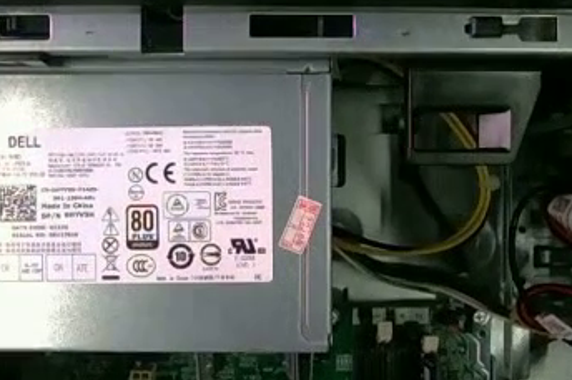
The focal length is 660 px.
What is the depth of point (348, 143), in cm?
33.3
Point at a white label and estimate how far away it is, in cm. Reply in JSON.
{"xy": [152, 204], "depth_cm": 17.9}
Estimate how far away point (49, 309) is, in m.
0.179
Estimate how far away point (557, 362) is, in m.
0.335
